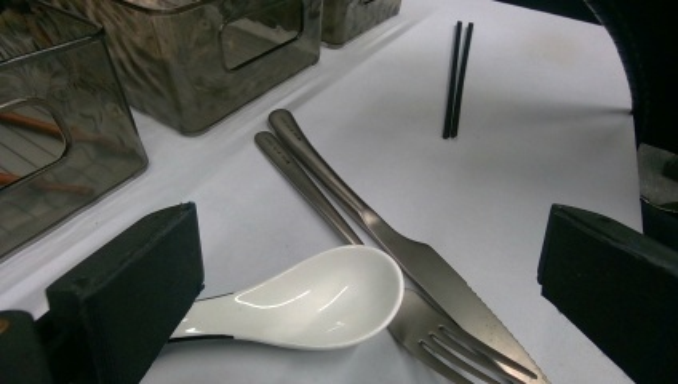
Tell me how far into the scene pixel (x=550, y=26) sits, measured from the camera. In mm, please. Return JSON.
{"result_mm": 436}
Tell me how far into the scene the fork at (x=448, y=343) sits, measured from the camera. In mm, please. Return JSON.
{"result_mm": 142}
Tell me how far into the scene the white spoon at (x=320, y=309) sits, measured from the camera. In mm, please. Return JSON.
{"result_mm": 143}
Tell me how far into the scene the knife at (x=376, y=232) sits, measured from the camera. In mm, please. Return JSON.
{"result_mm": 180}
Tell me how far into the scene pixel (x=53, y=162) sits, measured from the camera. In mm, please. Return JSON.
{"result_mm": 153}
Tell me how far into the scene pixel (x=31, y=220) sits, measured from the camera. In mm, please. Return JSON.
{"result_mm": 155}
